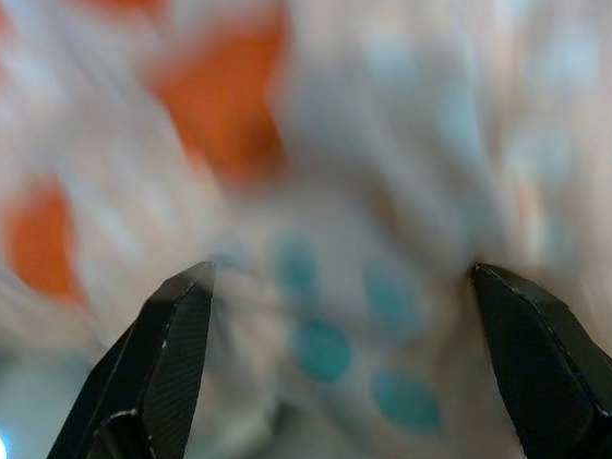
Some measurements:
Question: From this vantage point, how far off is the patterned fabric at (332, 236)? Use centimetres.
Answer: around 10.0 cm

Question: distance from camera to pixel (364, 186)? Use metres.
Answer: around 0.094 m

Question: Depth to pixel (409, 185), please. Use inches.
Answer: around 3.6 in

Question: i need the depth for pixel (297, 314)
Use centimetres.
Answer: around 10.7 cm

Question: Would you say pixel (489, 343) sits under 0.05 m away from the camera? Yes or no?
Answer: no

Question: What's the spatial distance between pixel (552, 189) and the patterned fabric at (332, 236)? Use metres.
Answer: around 0.047 m

